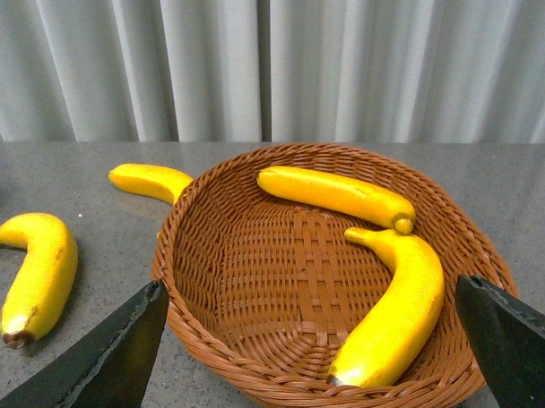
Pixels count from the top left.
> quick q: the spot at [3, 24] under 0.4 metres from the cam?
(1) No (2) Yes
1
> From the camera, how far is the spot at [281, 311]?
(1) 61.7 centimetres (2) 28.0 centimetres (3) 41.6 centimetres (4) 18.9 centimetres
2
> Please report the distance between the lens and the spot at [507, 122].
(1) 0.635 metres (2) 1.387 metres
1
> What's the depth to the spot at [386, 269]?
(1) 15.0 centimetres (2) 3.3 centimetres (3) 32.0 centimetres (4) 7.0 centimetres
3
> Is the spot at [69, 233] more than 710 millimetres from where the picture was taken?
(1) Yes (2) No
2
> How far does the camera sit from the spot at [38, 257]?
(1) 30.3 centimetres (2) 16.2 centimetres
1
